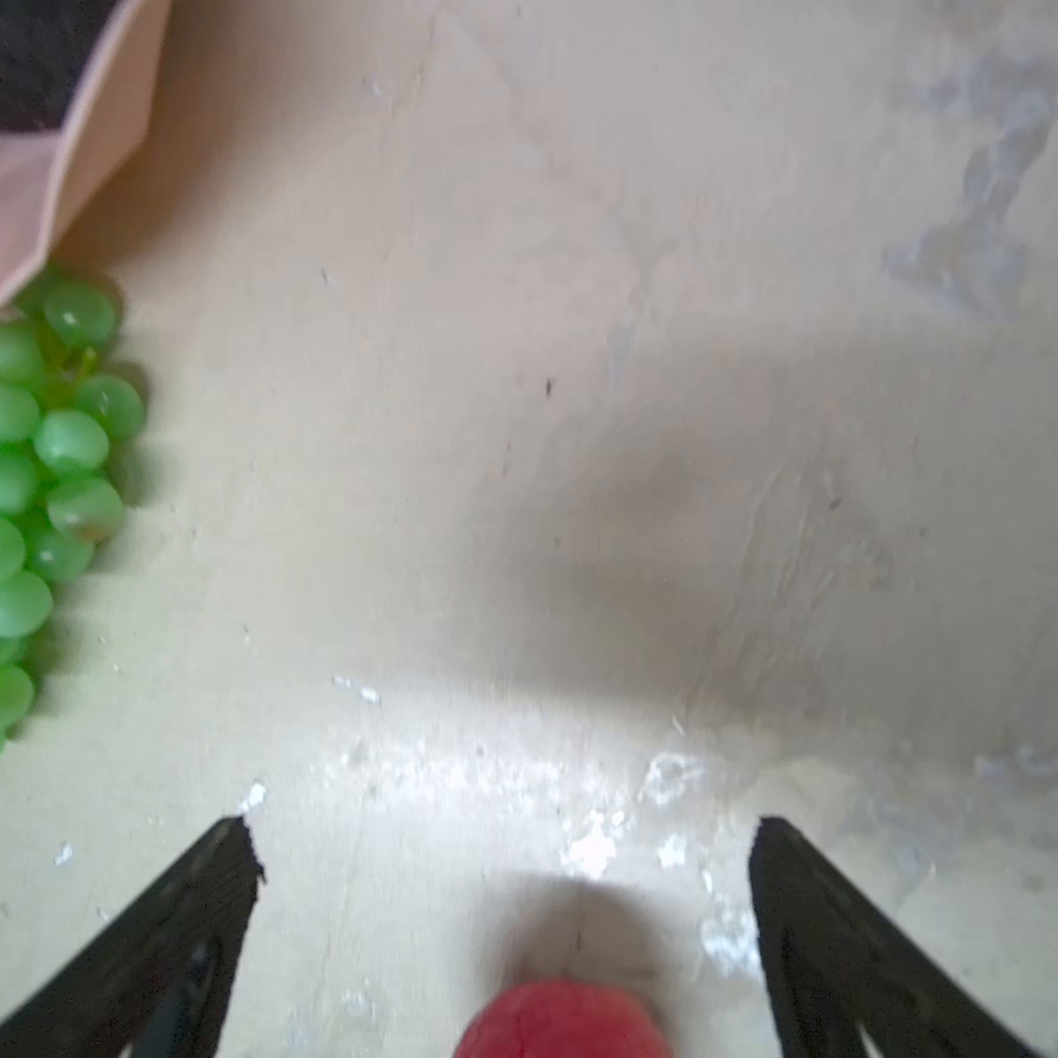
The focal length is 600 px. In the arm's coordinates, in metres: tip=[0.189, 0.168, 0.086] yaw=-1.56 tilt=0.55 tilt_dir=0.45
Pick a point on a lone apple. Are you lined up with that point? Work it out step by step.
Lone apple: pixel (557, 1020)
Where the gripper would land: (564, 722)
Offset right in the image ≈ 0.002 m
Offset up in the image ≈ -0.055 m
Image right, in the arm's axes = (cos(yaw), sin(yaw)) = (cos(-1.56), sin(-1.56)) = (0.011, -1.000)
Image up, in the arm's axes = (-sin(yaw), cos(yaw)) = (1.000, 0.011)
Move = offset right · image right + offset up · image up = 0.002 · (0.011, -1.000) + (-0.055) · (1.000, 0.011) = (-0.055, -0.003) m
New position = tip + move = (0.189, 0.168) + (-0.055, -0.003) = (0.134, 0.165) m
Length of the move = √((-0.055)² + (-0.003)²) = 0.055 m
Lined up (within 0.02 m)? 0.055 ≥ 0.02, so no
